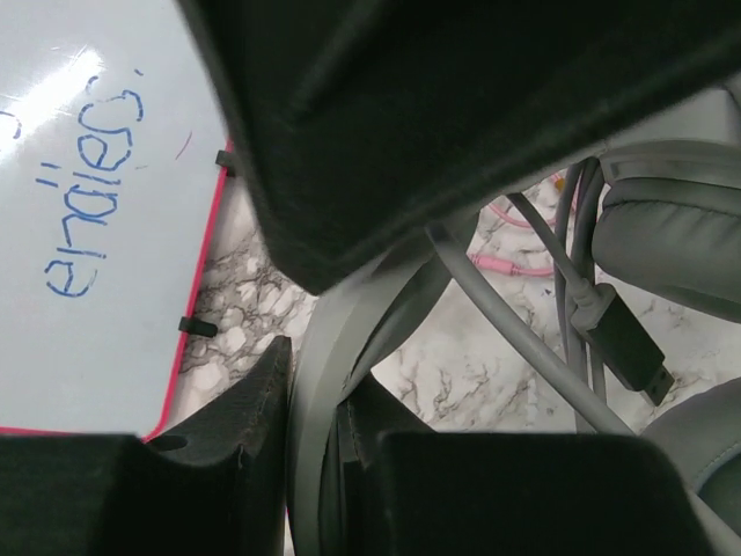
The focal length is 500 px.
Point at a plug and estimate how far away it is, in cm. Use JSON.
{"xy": [607, 323], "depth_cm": 15.1}
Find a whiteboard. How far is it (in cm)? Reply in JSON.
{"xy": [37, 136], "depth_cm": 39.3}
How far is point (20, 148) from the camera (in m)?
0.388
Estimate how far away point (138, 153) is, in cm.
42.4
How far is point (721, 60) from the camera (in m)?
0.037
